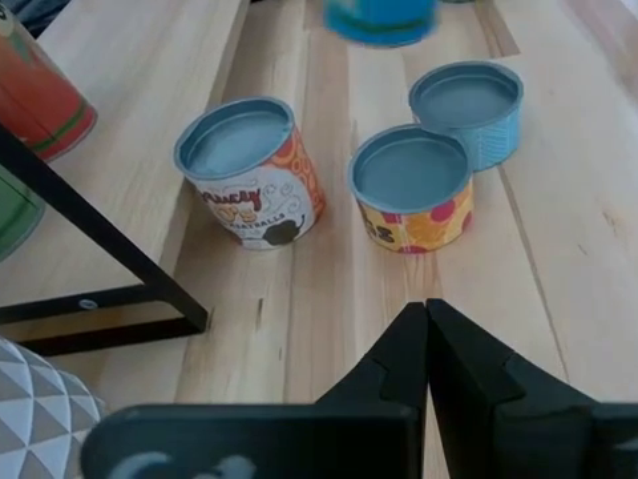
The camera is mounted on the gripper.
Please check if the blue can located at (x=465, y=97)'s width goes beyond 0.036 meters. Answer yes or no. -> yes
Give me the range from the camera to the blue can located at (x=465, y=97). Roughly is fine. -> roughly 0.25 meters
